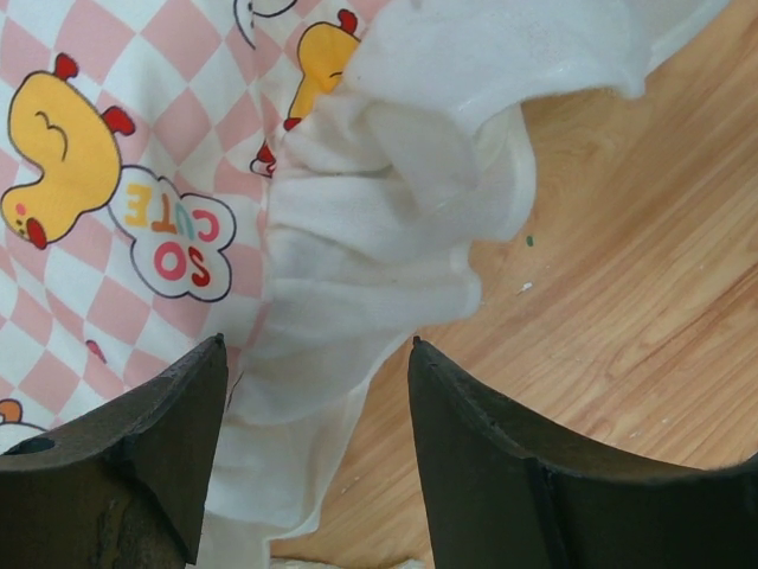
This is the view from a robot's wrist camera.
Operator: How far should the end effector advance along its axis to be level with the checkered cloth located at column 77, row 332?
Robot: 8 millimetres
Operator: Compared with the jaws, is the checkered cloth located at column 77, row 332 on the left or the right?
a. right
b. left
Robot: b
